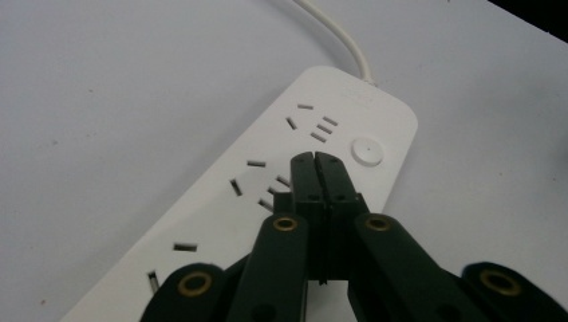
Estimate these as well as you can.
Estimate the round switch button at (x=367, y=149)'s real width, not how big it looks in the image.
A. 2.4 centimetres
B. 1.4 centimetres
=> B. 1.4 centimetres
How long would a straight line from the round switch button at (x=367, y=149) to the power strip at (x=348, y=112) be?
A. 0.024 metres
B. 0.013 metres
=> A. 0.024 metres
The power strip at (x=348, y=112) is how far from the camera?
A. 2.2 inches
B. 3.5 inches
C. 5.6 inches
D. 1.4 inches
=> C. 5.6 inches
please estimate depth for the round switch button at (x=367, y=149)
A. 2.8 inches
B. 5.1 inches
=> B. 5.1 inches
